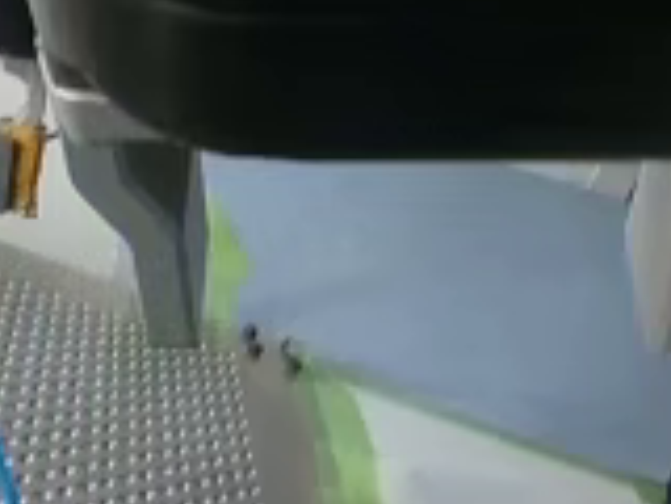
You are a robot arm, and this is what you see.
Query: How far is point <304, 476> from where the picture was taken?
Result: 71.8 centimetres.
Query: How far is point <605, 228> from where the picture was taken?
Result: 140.9 centimetres.
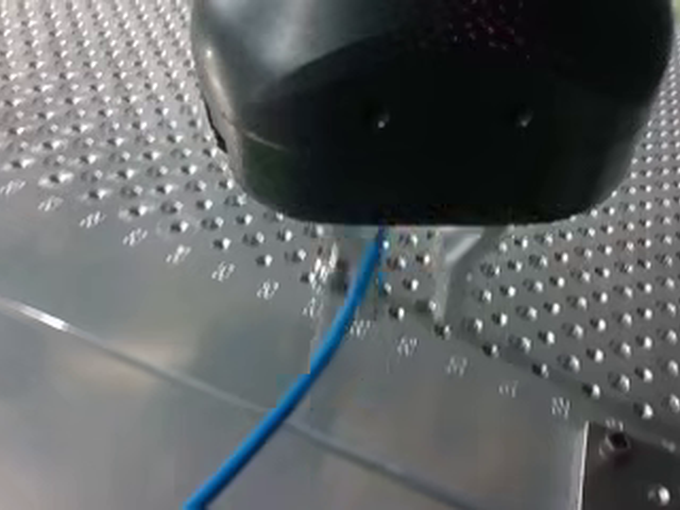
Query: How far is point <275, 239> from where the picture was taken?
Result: 28.3 centimetres.
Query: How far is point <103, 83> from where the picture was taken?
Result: 36.1 centimetres.
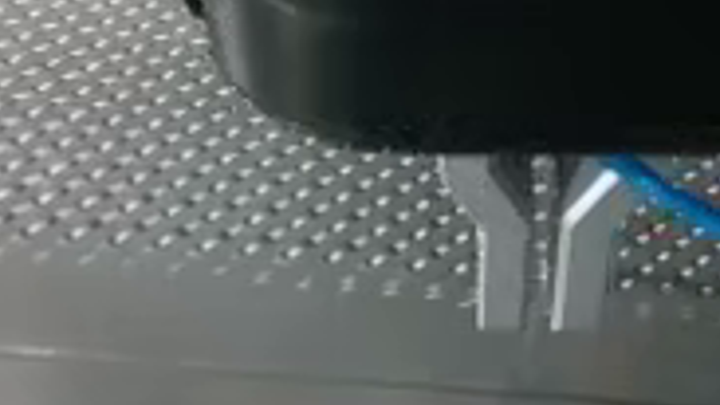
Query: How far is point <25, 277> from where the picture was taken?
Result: 55.0 centimetres.
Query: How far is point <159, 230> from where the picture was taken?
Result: 57.4 centimetres.
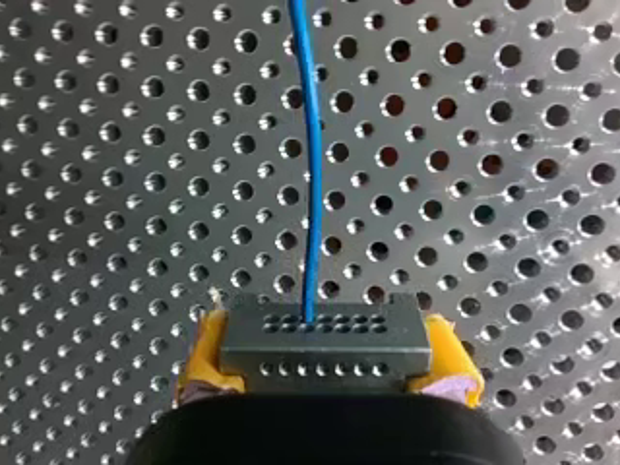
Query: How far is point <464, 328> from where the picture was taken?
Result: 24.8 centimetres.
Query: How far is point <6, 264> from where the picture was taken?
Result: 28.6 centimetres.
